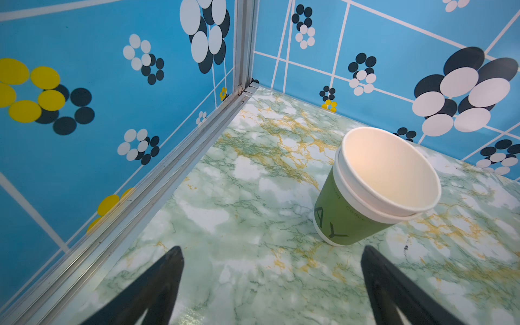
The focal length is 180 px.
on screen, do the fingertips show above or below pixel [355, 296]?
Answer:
Above.
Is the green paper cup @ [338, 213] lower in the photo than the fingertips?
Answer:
No.
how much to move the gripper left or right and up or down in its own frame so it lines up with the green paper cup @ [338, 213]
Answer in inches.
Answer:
Right 2.8 in / down 1.9 in.
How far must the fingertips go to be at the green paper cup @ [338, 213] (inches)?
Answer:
Roughly 4.6 in.
